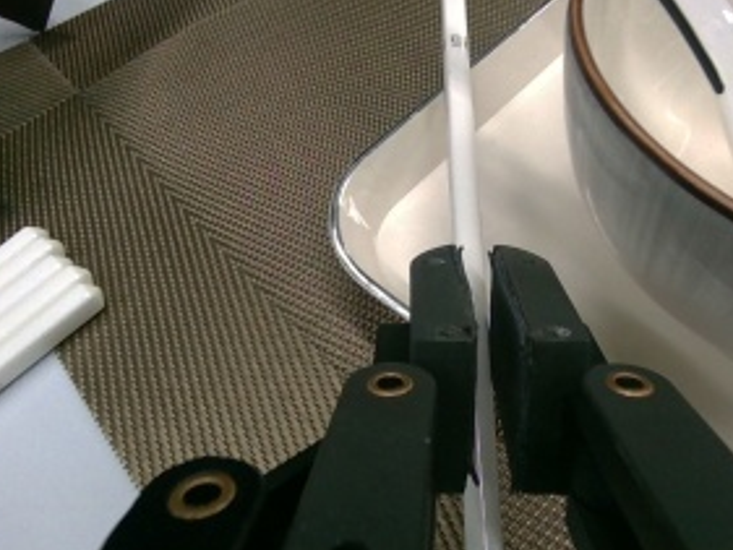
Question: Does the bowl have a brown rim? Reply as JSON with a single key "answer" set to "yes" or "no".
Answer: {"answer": "yes"}

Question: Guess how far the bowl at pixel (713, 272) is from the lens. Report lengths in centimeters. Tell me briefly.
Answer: 8 centimeters or so.

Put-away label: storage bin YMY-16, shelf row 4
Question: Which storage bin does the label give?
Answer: The label gives storage bin YMY-16.

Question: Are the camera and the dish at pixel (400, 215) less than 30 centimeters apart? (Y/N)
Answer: Y

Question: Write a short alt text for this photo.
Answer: Black gripper holding a thin white stick

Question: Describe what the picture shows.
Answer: A black gripper holds a long white stick above a woven brown mat, with a shallow white tray and a brown-rimmed bowl on the right and some white sticks on the left.

